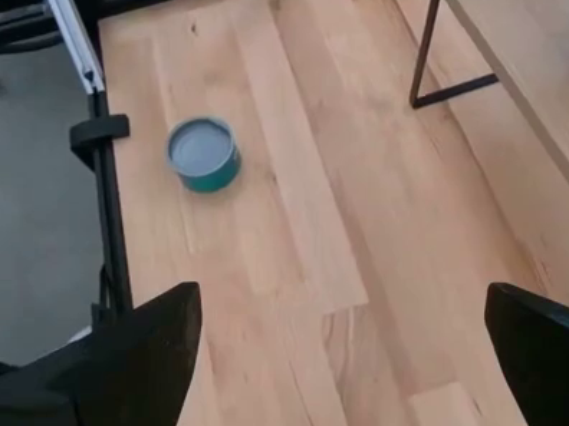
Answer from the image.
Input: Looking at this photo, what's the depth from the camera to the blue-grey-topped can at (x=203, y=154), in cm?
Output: about 42.9 centimeters
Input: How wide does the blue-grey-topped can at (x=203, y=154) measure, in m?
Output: about 0.060 meters
